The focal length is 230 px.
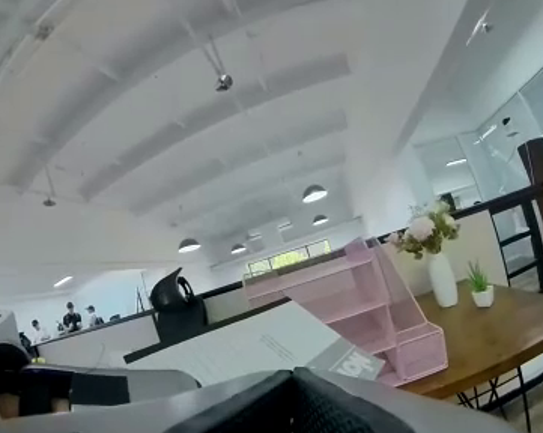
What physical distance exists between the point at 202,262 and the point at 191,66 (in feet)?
15.52

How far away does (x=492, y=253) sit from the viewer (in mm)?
740

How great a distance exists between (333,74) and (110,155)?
146.75 inches

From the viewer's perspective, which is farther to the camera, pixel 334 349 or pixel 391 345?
pixel 391 345

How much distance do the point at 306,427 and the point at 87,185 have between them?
17.201ft

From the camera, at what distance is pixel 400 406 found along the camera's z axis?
0.170ft

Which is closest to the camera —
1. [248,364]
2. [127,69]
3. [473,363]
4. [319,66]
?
[248,364]

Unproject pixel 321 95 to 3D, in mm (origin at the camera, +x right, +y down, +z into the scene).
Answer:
(751, -1952, 3454)

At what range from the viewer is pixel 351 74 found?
317.8cm

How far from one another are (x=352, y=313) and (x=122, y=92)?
325.4 centimetres

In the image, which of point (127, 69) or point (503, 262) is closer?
point (503, 262)

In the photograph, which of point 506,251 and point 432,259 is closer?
point 432,259

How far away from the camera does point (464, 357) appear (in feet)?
0.93

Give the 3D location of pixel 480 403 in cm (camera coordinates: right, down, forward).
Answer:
(98.5, 84.9, 58.1)

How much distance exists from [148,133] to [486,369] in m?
4.16

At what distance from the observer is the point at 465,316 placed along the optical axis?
16.91 inches

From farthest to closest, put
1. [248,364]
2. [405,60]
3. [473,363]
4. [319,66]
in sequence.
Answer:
[319,66] → [405,60] → [473,363] → [248,364]

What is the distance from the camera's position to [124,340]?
1130 mm

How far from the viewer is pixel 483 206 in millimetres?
790

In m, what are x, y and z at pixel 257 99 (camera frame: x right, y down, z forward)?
(-0.226, -1.800, 3.417)

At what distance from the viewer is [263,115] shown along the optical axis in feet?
12.00

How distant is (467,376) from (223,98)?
3723mm

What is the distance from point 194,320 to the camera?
31.52 inches
